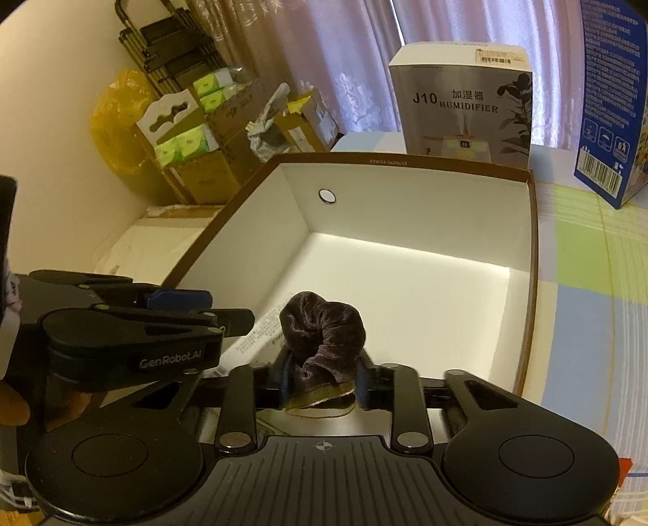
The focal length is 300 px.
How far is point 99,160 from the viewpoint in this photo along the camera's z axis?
3.324 feet

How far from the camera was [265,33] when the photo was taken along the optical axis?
3.526 feet

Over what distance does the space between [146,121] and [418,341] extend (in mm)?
1230

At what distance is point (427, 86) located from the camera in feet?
0.70

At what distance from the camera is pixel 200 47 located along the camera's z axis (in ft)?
3.86

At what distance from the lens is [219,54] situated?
4.156ft

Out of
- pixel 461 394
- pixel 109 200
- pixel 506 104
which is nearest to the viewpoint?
pixel 461 394

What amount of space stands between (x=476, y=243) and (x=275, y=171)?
0.20 m

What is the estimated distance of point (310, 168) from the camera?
0.906 feet

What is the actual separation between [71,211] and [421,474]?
1.51 metres

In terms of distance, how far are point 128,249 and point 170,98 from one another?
2.224 feet

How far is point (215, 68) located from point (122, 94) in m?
0.62

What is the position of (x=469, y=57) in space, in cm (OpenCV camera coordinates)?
(12.4, -19.0, 18.5)

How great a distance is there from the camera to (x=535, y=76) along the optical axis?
73.0cm

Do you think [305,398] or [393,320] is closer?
[305,398]

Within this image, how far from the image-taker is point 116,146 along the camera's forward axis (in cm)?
94.7

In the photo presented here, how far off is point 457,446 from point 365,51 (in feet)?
4.59

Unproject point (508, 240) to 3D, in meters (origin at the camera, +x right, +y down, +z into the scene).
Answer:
(0.159, -0.033, 0.227)

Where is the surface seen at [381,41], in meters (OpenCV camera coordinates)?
(0.232, -0.959, 0.928)

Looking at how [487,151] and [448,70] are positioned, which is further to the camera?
[487,151]

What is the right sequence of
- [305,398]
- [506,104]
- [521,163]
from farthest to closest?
1. [521,163]
2. [506,104]
3. [305,398]

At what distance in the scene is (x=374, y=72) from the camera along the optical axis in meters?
1.09

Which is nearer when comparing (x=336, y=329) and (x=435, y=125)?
(x=336, y=329)
